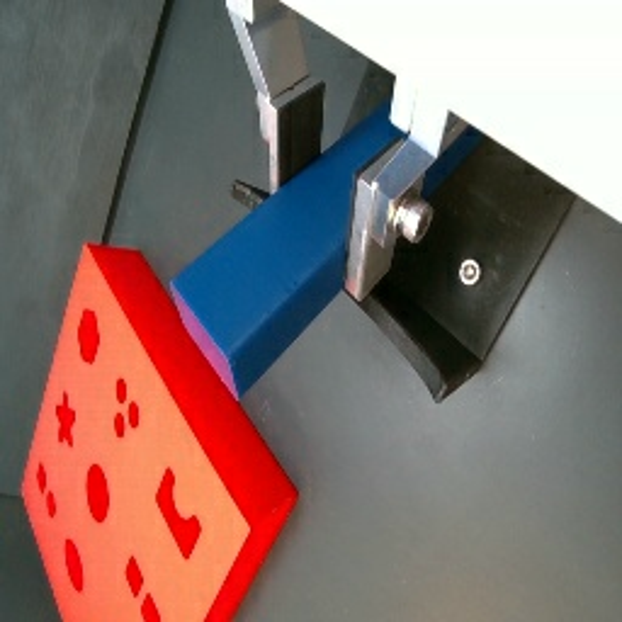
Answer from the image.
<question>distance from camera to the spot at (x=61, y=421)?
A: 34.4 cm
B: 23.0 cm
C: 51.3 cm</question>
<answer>A</answer>
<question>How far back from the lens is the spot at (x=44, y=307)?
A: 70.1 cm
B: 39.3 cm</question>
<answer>B</answer>
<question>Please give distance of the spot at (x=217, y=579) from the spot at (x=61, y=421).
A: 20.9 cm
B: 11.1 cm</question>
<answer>A</answer>
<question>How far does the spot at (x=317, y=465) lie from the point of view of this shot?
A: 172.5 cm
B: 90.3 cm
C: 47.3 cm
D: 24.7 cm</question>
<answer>D</answer>
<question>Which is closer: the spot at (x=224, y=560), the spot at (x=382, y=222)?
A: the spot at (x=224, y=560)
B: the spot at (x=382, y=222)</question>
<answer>B</answer>
